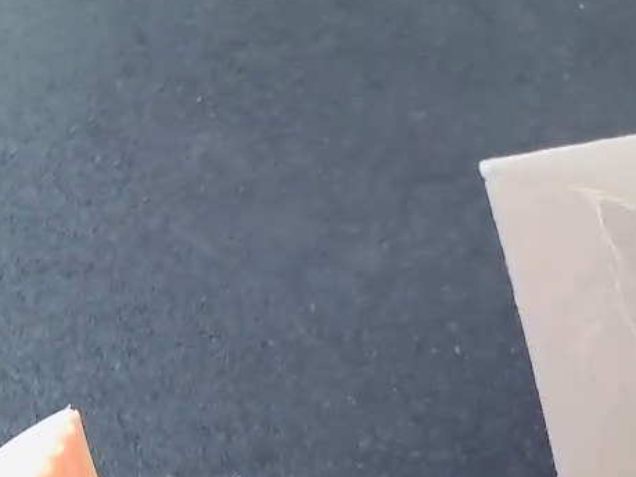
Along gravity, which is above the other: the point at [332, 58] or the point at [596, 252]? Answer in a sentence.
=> The point at [596, 252] is higher.
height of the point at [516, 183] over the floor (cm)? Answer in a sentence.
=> It's 10.9 cm up.
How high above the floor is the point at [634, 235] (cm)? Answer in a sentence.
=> Its height is 10.5 cm.
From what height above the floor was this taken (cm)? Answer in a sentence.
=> It's 27.8 cm up.
